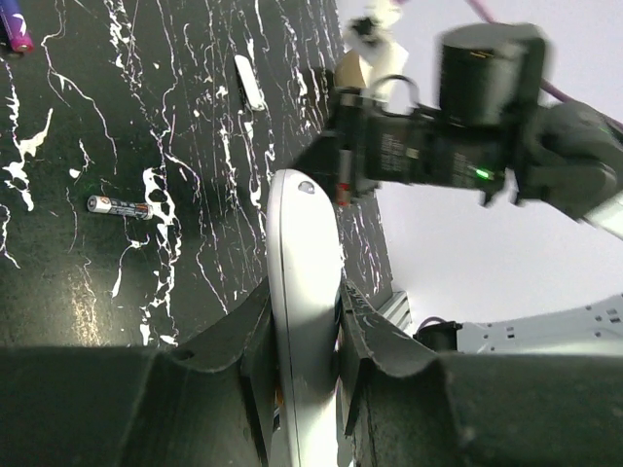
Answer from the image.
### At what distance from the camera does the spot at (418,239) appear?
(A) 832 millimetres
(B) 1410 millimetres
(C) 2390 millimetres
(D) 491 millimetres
A

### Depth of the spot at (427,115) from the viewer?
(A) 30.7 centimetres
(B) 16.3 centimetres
A

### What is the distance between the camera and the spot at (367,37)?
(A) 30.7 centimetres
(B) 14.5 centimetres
A

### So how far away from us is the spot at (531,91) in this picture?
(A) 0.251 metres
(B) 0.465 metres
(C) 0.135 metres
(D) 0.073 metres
A

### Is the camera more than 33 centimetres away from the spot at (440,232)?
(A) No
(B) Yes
B

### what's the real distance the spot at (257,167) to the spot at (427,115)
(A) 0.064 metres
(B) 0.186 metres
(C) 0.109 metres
B

